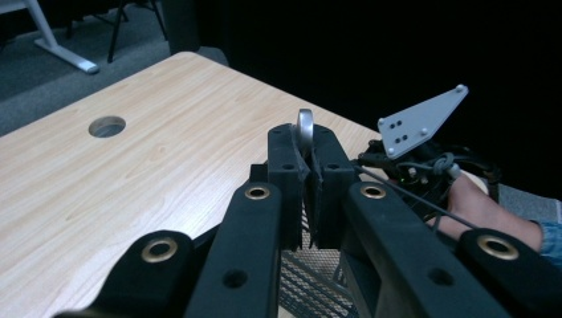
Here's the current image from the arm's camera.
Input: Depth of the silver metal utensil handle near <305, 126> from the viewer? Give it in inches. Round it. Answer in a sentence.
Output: The silver metal utensil handle near <305, 126> lies at roughly 4 inches from the camera.
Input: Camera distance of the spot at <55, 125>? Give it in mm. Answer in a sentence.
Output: The spot at <55, 125> is at a depth of 414 millimetres.
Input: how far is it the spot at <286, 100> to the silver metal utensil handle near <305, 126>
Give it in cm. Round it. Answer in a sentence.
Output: The real-world distance between the spot at <286, 100> and the silver metal utensil handle near <305, 126> is approximately 42 centimetres.
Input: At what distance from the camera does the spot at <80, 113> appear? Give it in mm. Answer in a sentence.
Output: From where the picture was taken, the spot at <80, 113> is about 437 millimetres away.
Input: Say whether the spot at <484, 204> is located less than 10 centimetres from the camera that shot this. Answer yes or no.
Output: No
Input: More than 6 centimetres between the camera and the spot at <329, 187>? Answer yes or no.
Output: Yes
